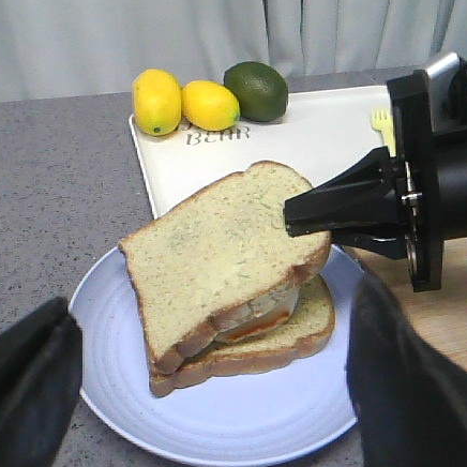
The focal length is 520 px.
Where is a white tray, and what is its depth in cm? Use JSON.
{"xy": [324, 133], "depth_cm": 64.0}
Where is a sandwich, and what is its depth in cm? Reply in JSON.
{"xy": [219, 272], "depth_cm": 34.4}
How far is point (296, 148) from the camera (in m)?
0.611
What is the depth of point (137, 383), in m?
0.345
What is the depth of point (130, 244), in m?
0.390
